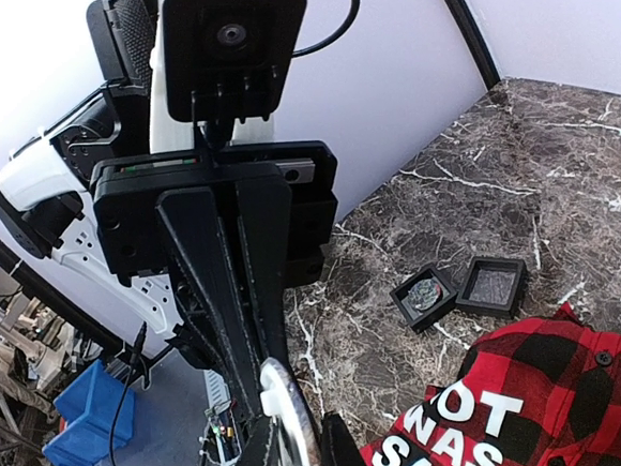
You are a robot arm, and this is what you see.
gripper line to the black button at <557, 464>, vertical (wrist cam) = Down by 0.116 metres.
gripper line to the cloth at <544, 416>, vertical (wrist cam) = Down by 0.093 metres.
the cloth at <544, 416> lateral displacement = Right by 0.157 metres.
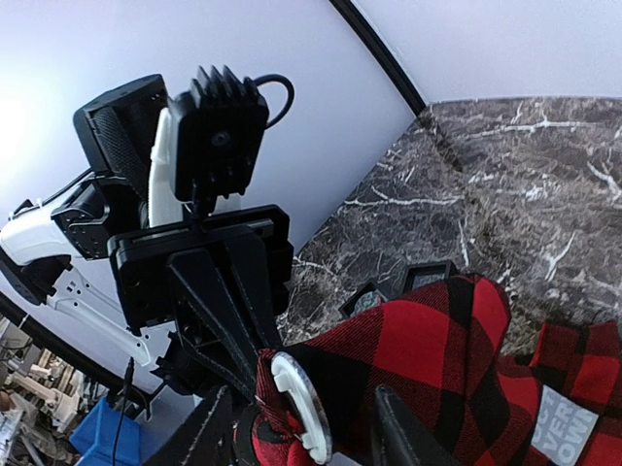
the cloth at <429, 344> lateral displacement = Right by 0.051 metres.
